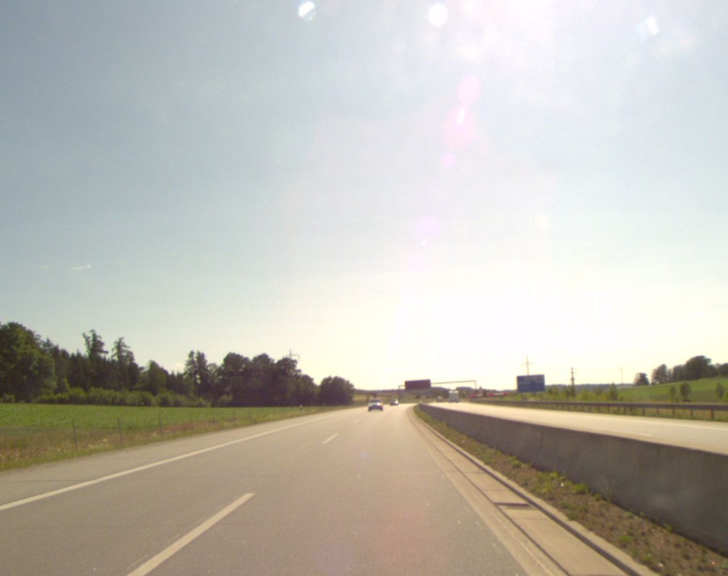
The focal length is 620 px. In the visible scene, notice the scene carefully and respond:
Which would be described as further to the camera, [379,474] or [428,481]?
[379,474]

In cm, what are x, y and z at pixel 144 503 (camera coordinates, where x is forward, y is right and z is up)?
(992, -367, -357)

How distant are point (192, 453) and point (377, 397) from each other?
58.9 metres

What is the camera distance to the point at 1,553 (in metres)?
6.81

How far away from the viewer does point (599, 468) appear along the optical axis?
8577 millimetres

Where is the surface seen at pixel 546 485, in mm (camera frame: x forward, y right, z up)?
(10048, 3096, -3329)

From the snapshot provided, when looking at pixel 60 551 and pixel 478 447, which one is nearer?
pixel 60 551

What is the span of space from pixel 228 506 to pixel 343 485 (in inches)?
104

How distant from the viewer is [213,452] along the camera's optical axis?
65.2 feet

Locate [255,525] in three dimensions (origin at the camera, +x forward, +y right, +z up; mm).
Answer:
(7885, -1461, -3163)

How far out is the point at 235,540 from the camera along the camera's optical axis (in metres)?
7.08

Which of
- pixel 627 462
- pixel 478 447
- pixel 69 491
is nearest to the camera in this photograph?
pixel 627 462

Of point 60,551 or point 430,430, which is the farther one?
point 430,430

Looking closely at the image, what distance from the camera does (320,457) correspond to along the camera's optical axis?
56.7 feet

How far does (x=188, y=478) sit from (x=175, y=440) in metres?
13.9

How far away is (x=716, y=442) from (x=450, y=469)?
8436 millimetres

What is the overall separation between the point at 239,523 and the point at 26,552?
8.24 ft

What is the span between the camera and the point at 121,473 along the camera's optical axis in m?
14.5

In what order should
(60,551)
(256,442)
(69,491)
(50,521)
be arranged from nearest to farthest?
(60,551), (50,521), (69,491), (256,442)

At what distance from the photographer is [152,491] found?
37.4 ft

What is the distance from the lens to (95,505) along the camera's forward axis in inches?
390

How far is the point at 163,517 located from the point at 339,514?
260cm

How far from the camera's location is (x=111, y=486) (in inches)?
481
